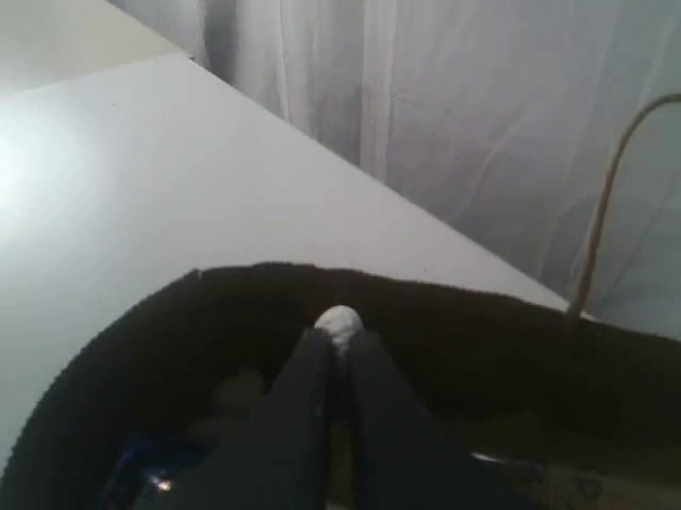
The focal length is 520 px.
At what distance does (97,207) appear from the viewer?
61.6 centimetres

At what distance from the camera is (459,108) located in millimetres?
643

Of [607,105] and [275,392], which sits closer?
[275,392]

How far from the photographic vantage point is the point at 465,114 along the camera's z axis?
63.9cm

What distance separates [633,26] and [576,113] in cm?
9.7

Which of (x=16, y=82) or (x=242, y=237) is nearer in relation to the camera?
(x=242, y=237)

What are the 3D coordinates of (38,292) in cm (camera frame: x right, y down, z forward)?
(-29.1, 5.9, 51.4)

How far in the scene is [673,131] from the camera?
0.461 meters

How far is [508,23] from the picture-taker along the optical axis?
0.543 meters

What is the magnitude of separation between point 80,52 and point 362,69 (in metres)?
0.553

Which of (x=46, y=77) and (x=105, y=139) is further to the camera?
(x=46, y=77)

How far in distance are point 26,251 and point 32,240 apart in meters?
0.017

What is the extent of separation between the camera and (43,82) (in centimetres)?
86.2

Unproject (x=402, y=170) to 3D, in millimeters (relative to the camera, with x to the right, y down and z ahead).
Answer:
(95, -91, 783)

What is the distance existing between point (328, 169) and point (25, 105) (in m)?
0.486

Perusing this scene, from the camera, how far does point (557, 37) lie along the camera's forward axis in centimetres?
50.8

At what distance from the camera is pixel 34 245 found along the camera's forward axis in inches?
22.23

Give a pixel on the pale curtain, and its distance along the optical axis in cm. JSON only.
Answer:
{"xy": [478, 106], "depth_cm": 61.9}
